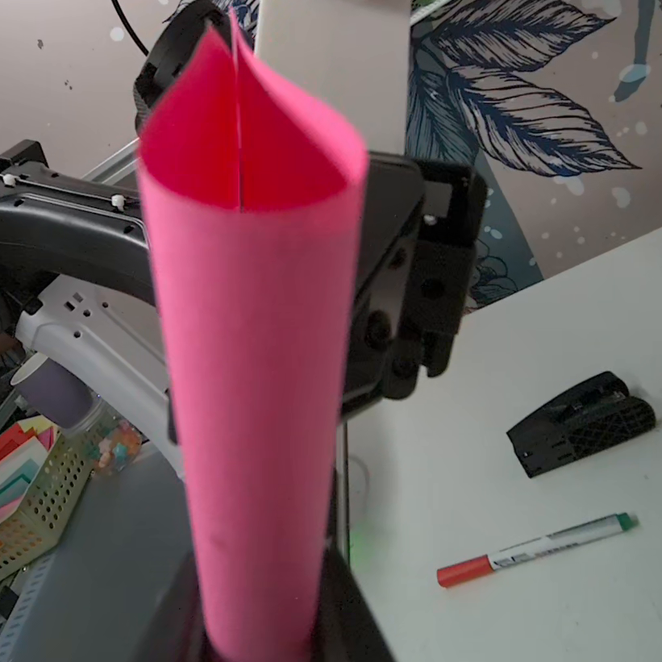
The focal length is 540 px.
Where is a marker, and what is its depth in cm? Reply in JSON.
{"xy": [583, 535], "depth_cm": 38.8}
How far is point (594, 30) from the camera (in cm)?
59.4
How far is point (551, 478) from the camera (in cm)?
44.2
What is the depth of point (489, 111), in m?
0.644
